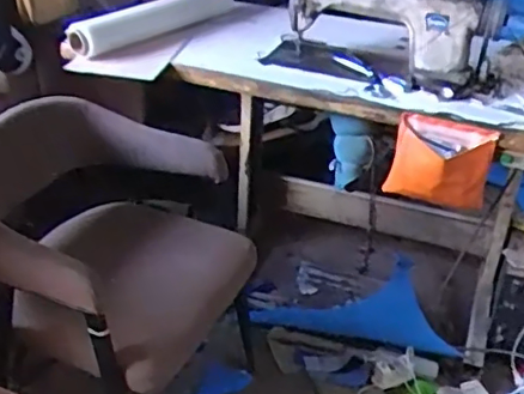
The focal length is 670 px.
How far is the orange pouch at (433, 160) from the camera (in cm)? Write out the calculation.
Edge pixels: (394, 147), (489, 170)
Physical size ≈ 21.1 cm
Apparent size = √((489 − 394)² + (170 − 147)²) = 98 px
Depth = focal length × physical size ÷ apparent size = 670 × 21.1 ÷ 98 = 144.3 cm
